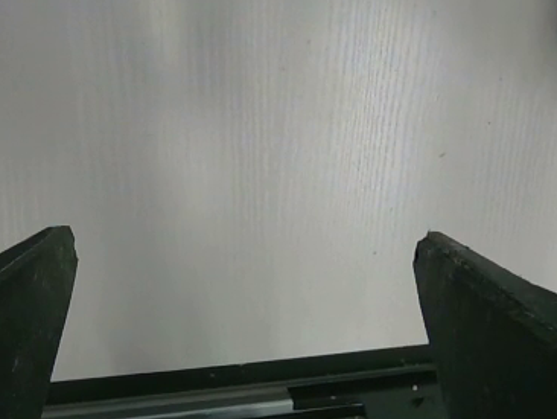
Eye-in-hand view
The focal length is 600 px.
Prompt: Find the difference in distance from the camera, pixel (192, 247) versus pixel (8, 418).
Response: 0.216 m

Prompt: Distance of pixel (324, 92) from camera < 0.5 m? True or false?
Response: True

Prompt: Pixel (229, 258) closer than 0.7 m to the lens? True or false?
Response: True

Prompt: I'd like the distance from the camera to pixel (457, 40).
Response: 0.324 m

